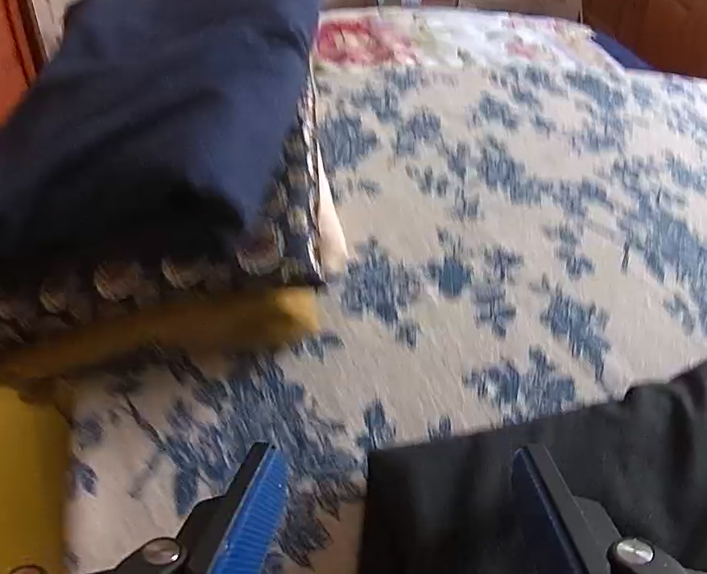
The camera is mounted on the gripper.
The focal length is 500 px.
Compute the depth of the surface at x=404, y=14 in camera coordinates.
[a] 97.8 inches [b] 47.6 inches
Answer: [b] 47.6 inches
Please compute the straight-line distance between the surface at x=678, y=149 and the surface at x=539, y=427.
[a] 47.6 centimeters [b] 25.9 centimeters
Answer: [b] 25.9 centimeters
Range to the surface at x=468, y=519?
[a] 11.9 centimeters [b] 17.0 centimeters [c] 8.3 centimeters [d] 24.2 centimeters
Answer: [a] 11.9 centimeters
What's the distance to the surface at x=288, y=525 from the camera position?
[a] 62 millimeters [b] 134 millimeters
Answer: [b] 134 millimeters
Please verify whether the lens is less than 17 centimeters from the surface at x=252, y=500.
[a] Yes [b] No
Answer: [a] Yes
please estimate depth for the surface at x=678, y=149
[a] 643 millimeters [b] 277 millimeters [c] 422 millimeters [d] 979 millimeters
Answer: [b] 277 millimeters
